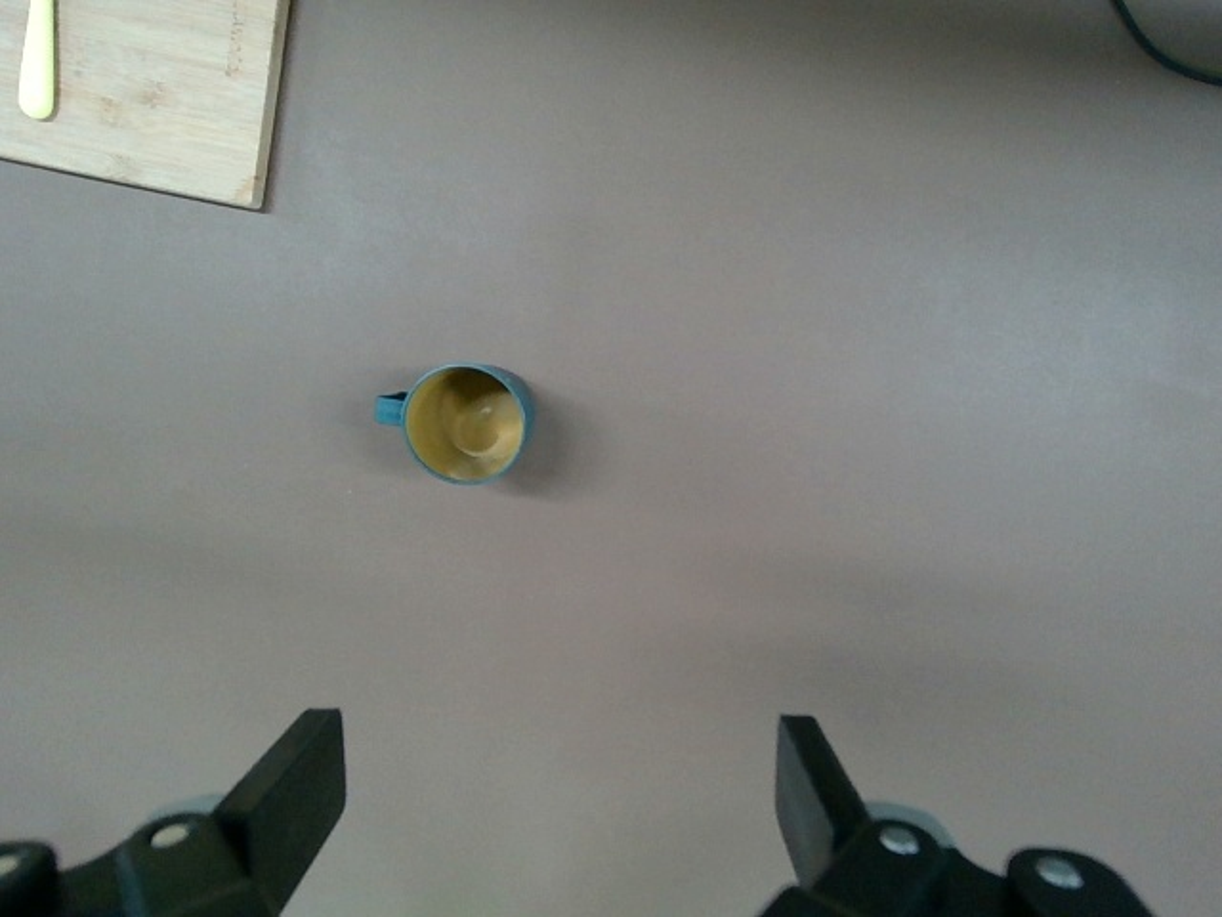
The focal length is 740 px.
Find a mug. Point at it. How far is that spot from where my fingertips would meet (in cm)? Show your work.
Where the fingertips would meet: pixel (567, 730), depth: about 16.4 cm
Mug: pixel (464, 423), depth: about 58.3 cm
Forward = object depth - fingertip depth = 58.3 - 16.4 = 41.9 cm
Right of the fingertips: about -10.8 cm
Down from the fingertips: about -9.0 cm
Distance = sqrt(forward^2 + right^2 + down^2) = sqrt(41.9^2 + (-10.8)^2 + (-9.0)^2) = 44.2 cm
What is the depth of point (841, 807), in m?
0.12
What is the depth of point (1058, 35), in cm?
54.5
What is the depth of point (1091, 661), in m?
0.61
